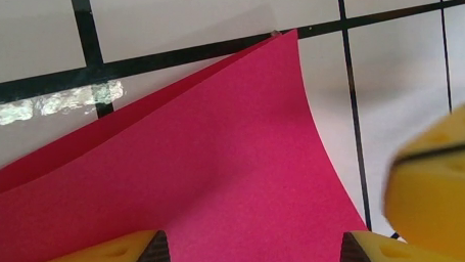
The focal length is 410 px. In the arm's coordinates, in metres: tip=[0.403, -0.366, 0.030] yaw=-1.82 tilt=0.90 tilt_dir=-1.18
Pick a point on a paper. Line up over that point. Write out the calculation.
Paper: pixel (221, 203)
Spot straight below the gripper: (205, 232)
Offset right in the picture ≈ 0.006 m
Offset up in the picture ≈ 0.007 m
Picture right, in the arm's axes = (cos(yaw), sin(yaw)) = (cos(-1.82), sin(-1.82)) = (-0.247, -0.969)
Picture up, in the arm's axes = (-sin(yaw), cos(yaw)) = (0.969, -0.247)
Move = offset right × picture right + offset up × picture up = 0.006 × (-0.247, -0.969) + 0.007 × (0.969, -0.247) = (0.005, -0.008) m
Target = tip + move = (0.403, -0.366) + (0.005, -0.008) = (0.408, -0.374) m
Distance to move = √(0.005² + (-0.008)²) = 0.009 m
Lined up before moving (within 0.02 m)? 0.009 < 0.02, so yes
